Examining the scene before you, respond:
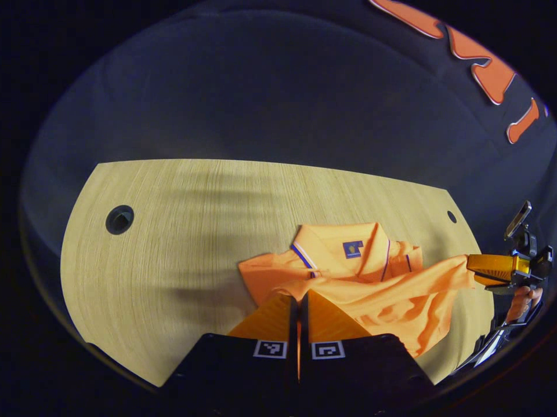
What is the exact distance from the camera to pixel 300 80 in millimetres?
200

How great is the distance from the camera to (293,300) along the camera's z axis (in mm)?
119

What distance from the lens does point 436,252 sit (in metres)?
0.298

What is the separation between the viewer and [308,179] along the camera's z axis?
35.5 centimetres

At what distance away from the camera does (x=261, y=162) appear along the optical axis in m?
0.358

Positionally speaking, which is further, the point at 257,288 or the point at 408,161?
the point at 408,161

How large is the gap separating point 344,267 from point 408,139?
0.325 meters

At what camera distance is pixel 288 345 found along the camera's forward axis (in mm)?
60

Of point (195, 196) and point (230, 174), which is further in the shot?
point (230, 174)

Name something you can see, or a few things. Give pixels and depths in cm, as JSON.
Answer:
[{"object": "orange polo shirt", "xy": [357, 272], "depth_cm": 24.1}, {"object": "wooden table", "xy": [170, 242], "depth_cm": 21.6}]

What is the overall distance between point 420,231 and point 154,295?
0.510m

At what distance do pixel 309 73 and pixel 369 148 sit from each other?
0.223 metres

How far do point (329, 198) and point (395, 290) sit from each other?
0.713 feet

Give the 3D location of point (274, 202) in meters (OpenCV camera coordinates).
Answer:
(-0.007, -0.011, 0.301)

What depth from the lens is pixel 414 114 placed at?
0.772 feet

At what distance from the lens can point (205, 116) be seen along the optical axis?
0.242 metres

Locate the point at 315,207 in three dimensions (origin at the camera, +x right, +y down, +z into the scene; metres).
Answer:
(0.064, -0.003, 0.313)

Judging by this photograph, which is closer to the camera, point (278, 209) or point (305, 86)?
point (305, 86)
